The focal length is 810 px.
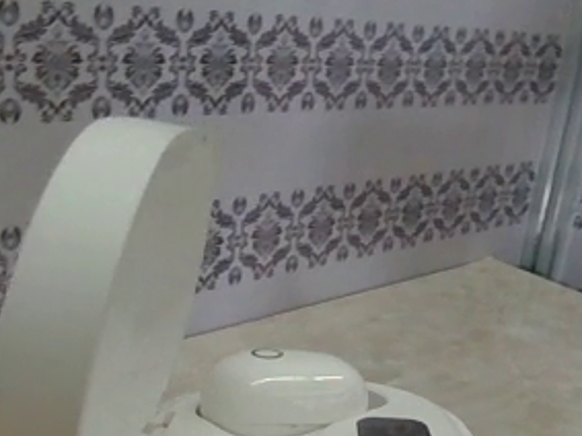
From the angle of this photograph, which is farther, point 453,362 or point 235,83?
point 453,362

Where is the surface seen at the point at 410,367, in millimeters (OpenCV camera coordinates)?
(89, 112, 602)

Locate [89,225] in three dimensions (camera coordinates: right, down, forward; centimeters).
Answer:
(-1.6, 0.1, 6.3)

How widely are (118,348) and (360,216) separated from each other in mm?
648

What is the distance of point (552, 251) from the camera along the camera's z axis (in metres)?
0.908

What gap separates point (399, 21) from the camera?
67.5 centimetres

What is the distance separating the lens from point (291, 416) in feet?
0.306

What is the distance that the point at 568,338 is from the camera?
2.258 ft

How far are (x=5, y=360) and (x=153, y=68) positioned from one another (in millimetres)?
486

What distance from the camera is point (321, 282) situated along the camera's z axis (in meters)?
0.700

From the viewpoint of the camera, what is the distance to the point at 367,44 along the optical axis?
0.658m

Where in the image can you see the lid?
(97, 321)

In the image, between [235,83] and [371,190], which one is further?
[371,190]

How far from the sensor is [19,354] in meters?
0.061

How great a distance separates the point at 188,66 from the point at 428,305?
12.37 inches

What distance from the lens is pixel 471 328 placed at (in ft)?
2.248

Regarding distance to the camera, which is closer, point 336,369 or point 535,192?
point 336,369
